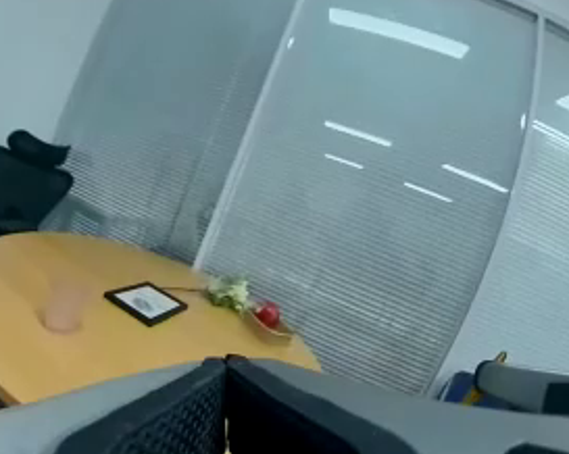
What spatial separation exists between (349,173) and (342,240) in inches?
10.16

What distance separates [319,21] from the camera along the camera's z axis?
124.1cm

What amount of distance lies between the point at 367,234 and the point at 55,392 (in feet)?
3.621

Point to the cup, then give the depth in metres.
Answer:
(63, 309), 0.467 metres

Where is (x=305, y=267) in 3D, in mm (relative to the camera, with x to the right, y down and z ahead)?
(83, 159, 1246)

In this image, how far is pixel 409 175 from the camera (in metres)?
1.211

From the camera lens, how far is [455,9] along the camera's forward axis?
46.68 inches

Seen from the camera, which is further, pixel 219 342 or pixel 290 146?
pixel 290 146

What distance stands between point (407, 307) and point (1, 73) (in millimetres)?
2112

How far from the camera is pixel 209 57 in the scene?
51.05 inches

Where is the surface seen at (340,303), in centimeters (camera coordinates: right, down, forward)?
(22.1, 29.3, 123.2)

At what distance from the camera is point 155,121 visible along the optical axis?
4.340ft

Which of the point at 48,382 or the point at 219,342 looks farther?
the point at 219,342

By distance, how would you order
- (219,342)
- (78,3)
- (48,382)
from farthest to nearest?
(78,3), (219,342), (48,382)

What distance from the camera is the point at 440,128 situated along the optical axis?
1.199 m

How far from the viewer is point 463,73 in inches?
46.76

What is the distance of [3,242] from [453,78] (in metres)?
1.689

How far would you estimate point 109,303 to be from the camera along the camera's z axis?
66.5 cm
